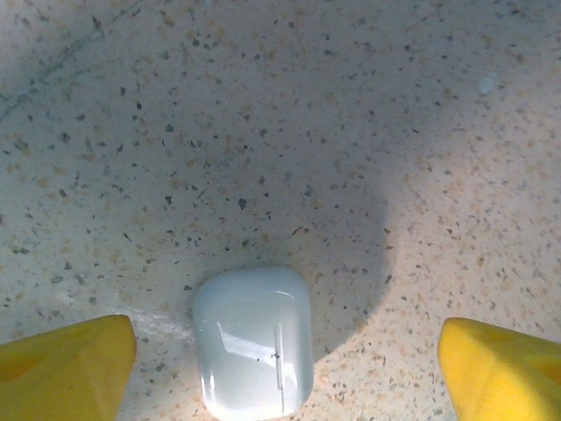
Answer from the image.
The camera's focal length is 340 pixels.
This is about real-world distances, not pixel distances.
Query: how far is it the spot at pixel <70, 364> to the spot at pixel <124, 110>
Result: 3.4 inches
Query: Please tell me the depth of the spot at pixel <124, 110> as seen from the camera.
Result: 4.8 inches
Query: What is the Euclidean distance between the spot at pixel <235, 397> and the spot at pixel <139, 125>?
Result: 4.2 inches
Query: Let me know the depth of the spot at pixel <355, 353>.
Result: 6.1 inches
Query: Depth estimate for the spot at pixel <139, 125>, please.
Result: 4.9 inches
